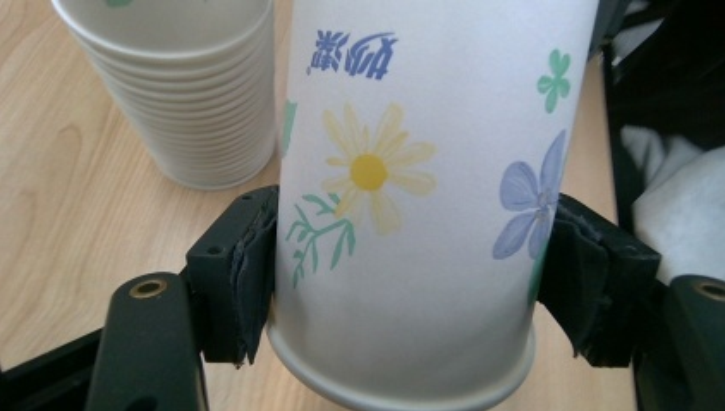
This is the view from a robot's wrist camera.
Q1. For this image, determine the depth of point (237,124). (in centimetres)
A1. 17.0

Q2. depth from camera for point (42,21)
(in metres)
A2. 0.233

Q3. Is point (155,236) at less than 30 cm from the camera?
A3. Yes

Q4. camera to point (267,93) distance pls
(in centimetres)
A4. 17.6

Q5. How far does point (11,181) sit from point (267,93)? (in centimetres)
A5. 14.6

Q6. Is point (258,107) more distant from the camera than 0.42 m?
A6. No

